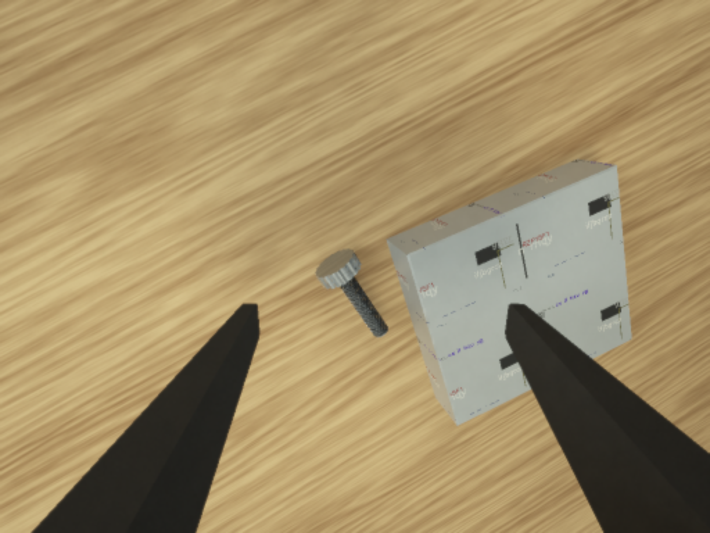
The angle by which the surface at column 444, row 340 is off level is 0°.
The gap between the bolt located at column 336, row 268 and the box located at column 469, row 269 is 1.4 centimetres.
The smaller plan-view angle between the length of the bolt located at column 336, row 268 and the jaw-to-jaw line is 58°.
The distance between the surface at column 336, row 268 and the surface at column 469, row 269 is 5.7 centimetres.
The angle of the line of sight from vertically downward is 25°.
